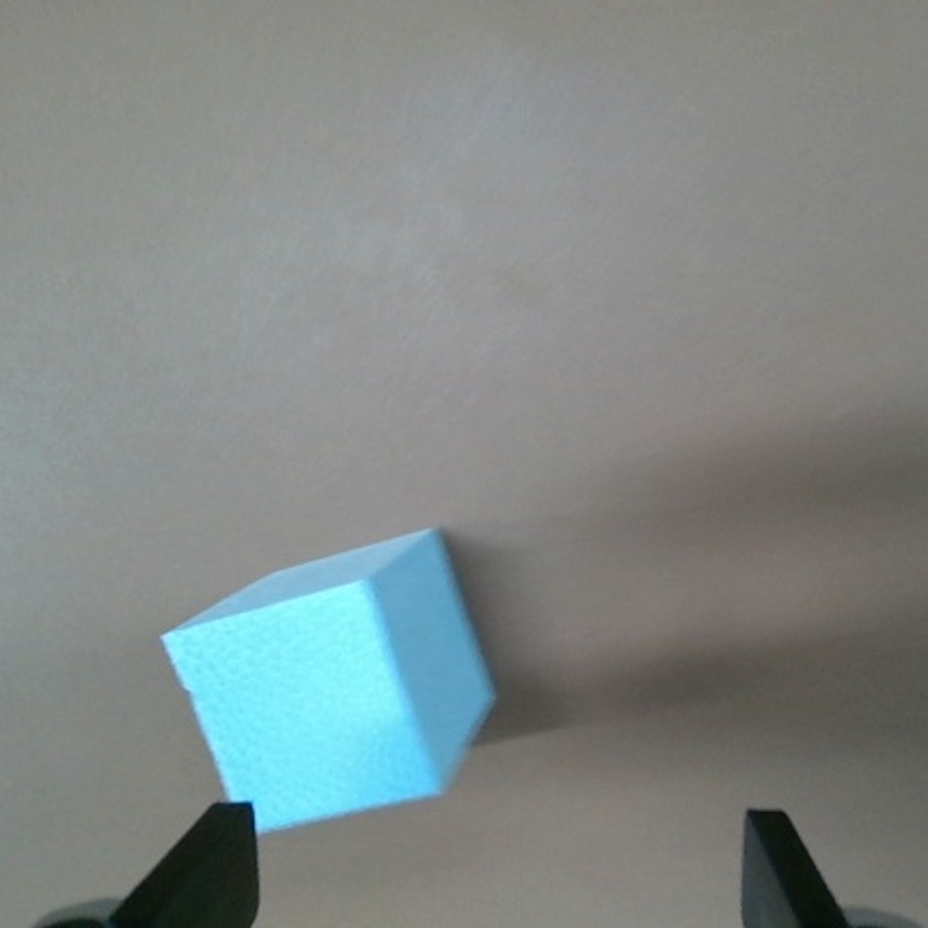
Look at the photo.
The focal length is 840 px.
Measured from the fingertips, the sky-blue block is 7 cm away.
